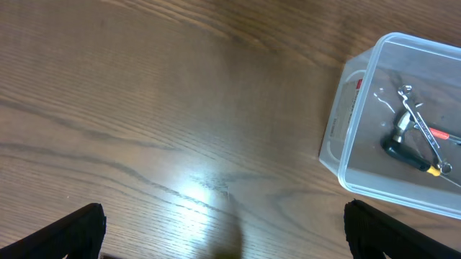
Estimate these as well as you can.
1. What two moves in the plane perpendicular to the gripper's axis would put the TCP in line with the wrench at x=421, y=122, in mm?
Right by 293 millimetres, down by 75 millimetres
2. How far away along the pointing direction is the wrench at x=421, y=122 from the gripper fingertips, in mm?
~256 millimetres
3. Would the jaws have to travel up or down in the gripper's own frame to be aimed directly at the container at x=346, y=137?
Down
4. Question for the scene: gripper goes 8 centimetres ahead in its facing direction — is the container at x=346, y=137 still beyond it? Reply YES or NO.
YES
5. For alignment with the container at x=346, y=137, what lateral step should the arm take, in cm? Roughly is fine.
Right by 13 centimetres
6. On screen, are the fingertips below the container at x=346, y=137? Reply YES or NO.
YES
